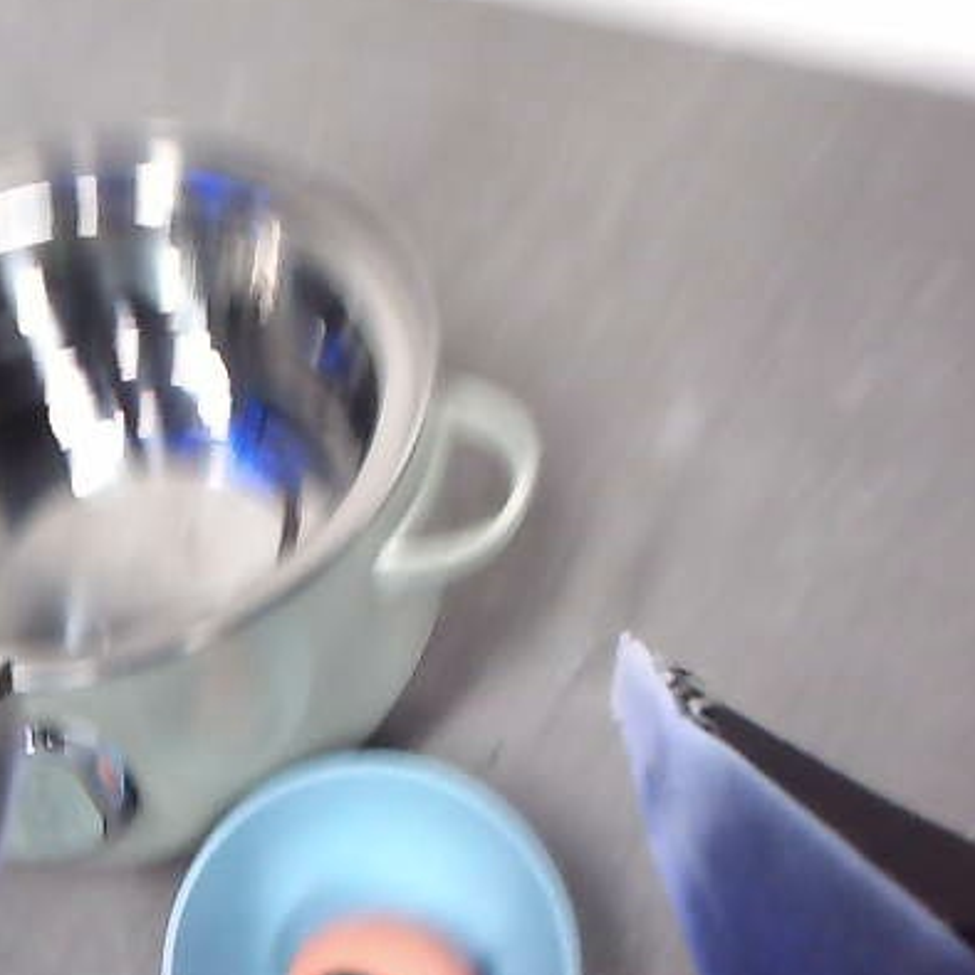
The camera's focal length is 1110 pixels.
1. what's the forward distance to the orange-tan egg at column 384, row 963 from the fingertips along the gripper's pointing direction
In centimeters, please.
14.7cm
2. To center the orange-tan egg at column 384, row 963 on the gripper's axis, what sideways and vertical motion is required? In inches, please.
0.7in right, 7.4in down
